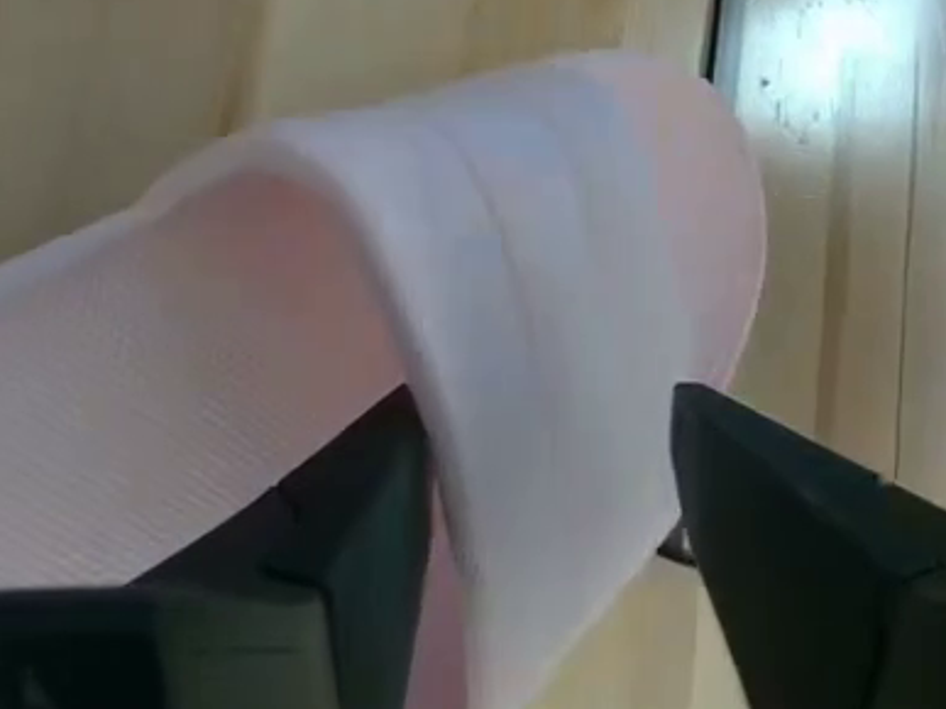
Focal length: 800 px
- TCP to the pink slide at (30,468) along tool axis: 0.006 m
- planar TCP move to the pink slide at (30,468): left by 0.081 m, then down by 0.013 m
